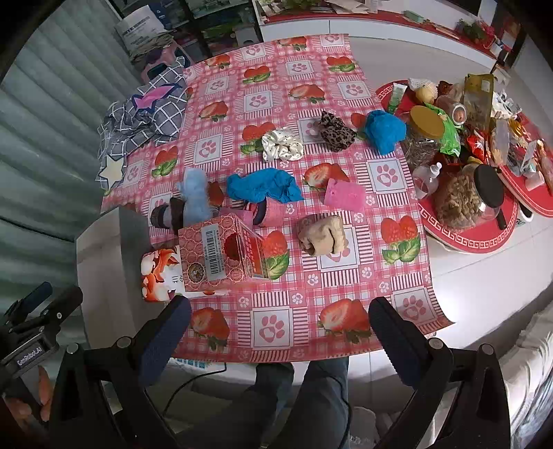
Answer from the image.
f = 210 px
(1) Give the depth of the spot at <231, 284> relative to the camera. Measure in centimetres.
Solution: 21.6 centimetres
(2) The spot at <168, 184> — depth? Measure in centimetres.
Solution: 43.9 centimetres
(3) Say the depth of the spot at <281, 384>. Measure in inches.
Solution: 23.3 inches
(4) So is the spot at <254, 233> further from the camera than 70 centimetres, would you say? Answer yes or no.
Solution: no
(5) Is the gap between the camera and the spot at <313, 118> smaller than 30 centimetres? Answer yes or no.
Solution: no
